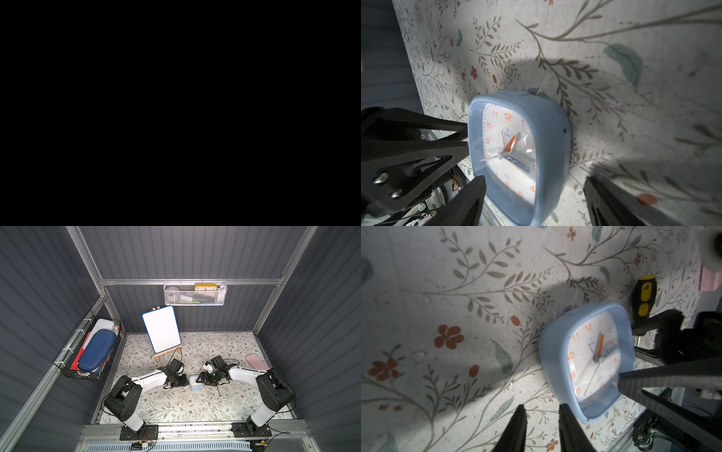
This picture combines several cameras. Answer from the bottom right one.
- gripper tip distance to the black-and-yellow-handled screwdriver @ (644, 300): 0.186 m
